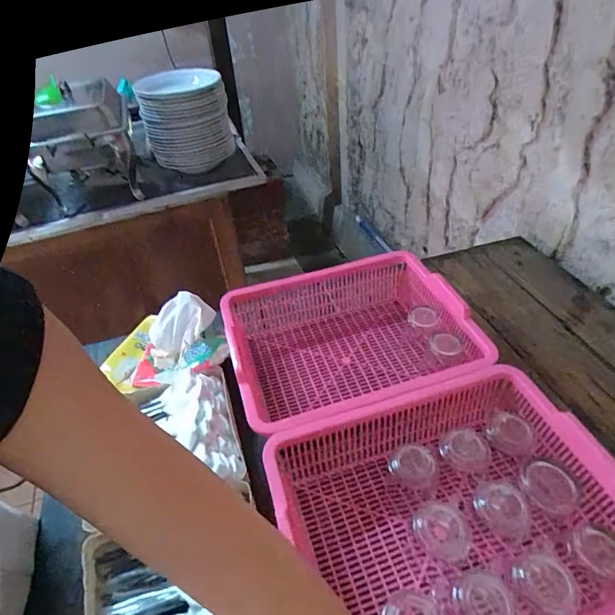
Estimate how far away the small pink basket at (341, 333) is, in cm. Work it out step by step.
Edges: (234, 373), (465, 302)
Actual size ~ 42.4 cm
Size in pixels = sqrt((465 - 234)**2 + (373 - 302)**2) = 242 px
Focal length ~ 410 px
Distance = focal length * actual size / size in pixels = 410 * 42.4 / 242 = 71.8 cm
